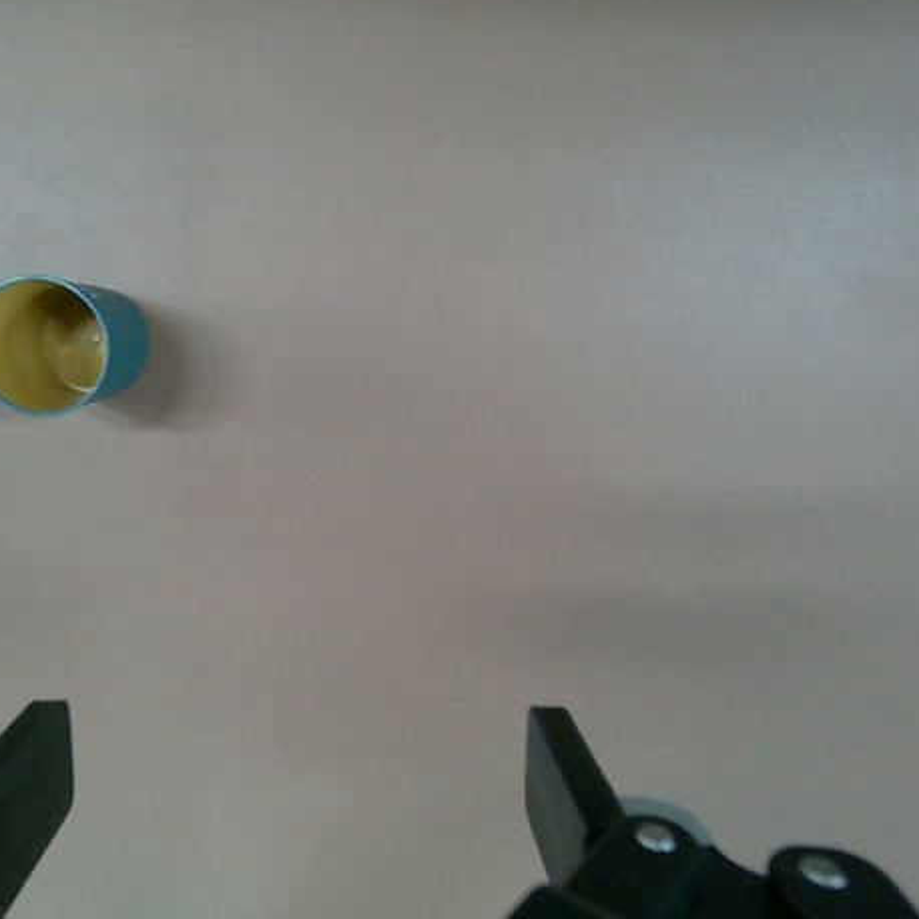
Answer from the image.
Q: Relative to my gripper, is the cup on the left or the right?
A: Left
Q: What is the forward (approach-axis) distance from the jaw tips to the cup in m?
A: 0.39 meters
